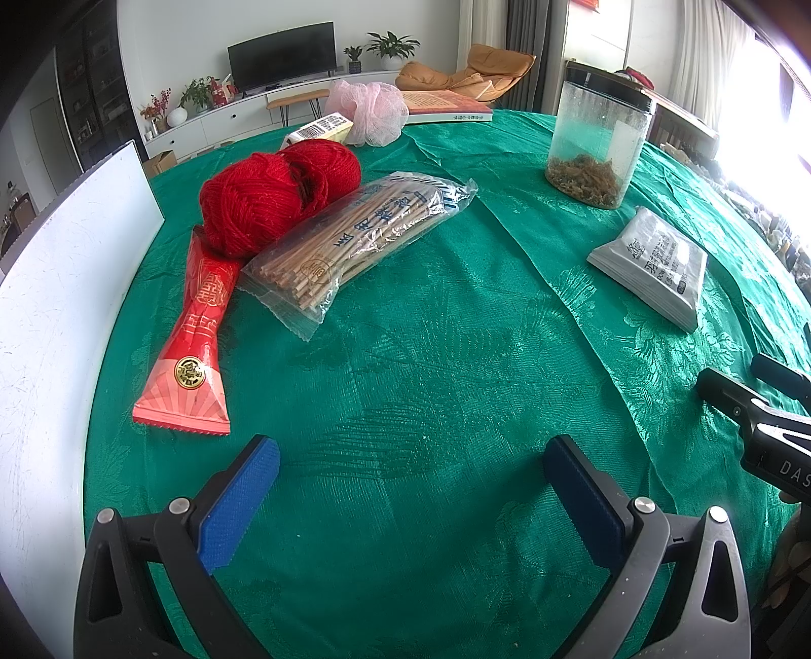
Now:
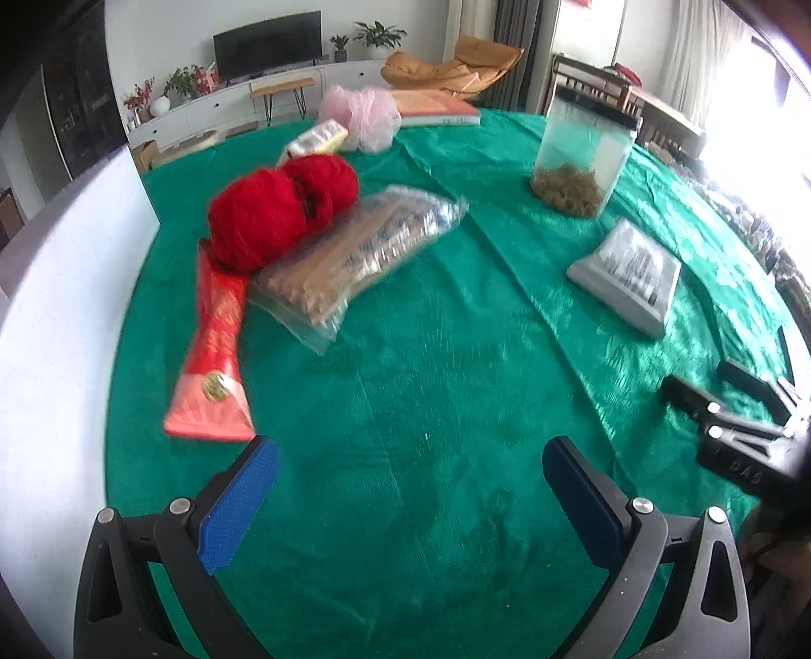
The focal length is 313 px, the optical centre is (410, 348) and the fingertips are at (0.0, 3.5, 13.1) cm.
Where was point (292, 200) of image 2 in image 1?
[287, 183]
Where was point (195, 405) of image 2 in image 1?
[166, 391]
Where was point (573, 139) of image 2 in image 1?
[587, 124]
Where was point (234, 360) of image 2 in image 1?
[214, 345]
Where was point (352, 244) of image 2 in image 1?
[348, 225]
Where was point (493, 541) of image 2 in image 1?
[503, 565]
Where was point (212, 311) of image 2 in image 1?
[195, 295]
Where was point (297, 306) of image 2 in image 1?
[286, 291]
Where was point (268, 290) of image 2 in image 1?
[259, 275]
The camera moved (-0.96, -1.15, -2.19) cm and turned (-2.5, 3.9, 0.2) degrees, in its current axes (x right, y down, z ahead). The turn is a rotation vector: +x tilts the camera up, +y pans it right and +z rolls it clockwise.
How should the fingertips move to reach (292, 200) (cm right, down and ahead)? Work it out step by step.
Match in image 1: (287, 183)
Lens distortion: too large to triangulate
Depth ≈ 16.1 cm
Right of the camera ≈ -7.0 cm
Down from the camera ≈ -8.8 cm
Offset = (right, down, depth) − fingertips = (-7.0, -8.8, 16.1) − (0.0, 3.5, 13.1) = (-7.0, -12.3, 3.0) cm
If I closed now, would that point be between the fingertips? no
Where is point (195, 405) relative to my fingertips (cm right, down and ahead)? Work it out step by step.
Match in image 1: (166, 391)
Lens distortion: too large to triangulate
Depth ≈ 11.5 cm
Right of the camera ≈ -9.7 cm
Down from the camera ≈ 2.5 cm
Offset = (right, down, depth) − fingertips = (-9.7, 2.5, 11.5) − (0.0, 3.5, 13.1) = (-9.7, -1.0, -1.6) cm
If I closed now, would that point be between the fingertips? no
